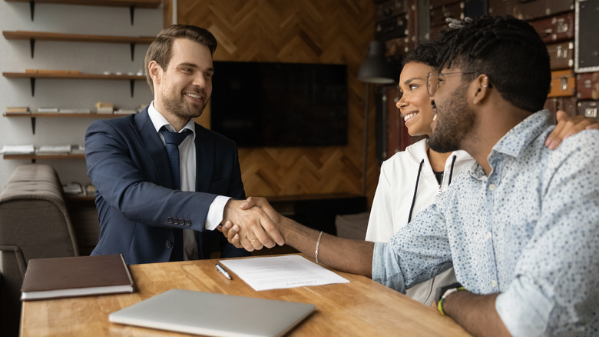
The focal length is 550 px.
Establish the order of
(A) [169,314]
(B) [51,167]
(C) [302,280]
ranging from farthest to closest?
(B) [51,167]
(C) [302,280]
(A) [169,314]

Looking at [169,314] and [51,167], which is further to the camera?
[51,167]

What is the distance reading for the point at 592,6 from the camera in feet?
11.0

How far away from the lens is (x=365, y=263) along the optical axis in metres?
1.45

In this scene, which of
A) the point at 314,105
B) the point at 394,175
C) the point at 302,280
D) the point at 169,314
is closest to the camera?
the point at 169,314

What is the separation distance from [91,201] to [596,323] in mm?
4657

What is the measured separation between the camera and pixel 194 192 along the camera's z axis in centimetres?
175

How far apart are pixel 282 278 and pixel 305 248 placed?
229mm

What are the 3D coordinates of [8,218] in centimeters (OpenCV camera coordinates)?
(-123, 21, 233)

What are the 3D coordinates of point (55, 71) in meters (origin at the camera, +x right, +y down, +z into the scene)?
(-2.15, -0.86, 4.89)

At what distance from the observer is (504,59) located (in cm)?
123

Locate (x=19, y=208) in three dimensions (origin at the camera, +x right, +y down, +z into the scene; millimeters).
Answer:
(-1175, 169, 2326)

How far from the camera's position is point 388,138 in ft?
18.8

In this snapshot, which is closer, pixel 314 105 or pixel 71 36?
pixel 71 36

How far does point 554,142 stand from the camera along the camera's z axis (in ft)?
3.52

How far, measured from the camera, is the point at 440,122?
4.34ft

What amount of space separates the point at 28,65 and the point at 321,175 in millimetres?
3023

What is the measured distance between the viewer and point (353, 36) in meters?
5.94

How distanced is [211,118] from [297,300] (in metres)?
4.40

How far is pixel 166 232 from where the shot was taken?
1.91 metres

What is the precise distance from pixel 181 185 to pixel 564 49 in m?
2.77

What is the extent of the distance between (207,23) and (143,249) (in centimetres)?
388

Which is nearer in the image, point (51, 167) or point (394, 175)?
point (394, 175)
